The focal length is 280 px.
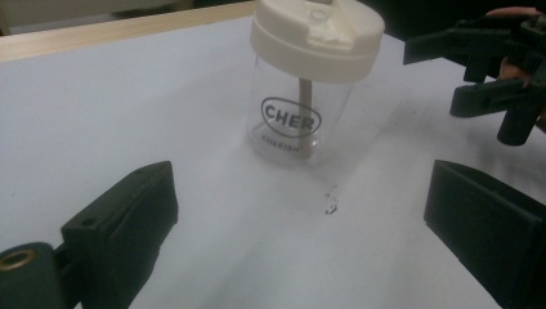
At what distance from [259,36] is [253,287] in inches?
5.75

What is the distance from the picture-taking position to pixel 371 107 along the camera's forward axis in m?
0.326

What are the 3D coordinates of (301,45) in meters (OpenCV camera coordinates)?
(0.016, -0.059, 0.152)

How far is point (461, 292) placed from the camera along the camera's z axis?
18.1 cm

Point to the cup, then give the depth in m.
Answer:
(303, 97), 0.180 m

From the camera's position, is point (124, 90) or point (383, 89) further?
point (383, 89)

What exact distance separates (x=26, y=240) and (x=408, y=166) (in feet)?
0.948

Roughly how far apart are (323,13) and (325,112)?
0.063 m

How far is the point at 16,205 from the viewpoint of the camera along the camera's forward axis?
169mm

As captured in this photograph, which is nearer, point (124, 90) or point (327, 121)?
point (327, 121)

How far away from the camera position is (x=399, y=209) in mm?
223

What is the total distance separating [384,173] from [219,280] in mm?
168

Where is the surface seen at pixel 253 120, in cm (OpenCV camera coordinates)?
(-1.6, -2.7, 21.8)

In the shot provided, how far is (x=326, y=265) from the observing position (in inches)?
6.99

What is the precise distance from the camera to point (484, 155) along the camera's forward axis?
298 millimetres

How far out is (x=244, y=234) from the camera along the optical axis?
0.599ft

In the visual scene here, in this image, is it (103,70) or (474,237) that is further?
(103,70)

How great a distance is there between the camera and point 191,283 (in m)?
0.155
